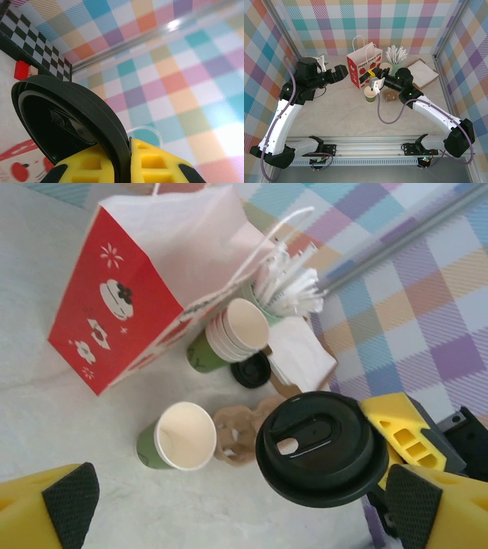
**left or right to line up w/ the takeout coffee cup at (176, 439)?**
Left

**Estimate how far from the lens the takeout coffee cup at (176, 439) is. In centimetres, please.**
About 47.0 cm

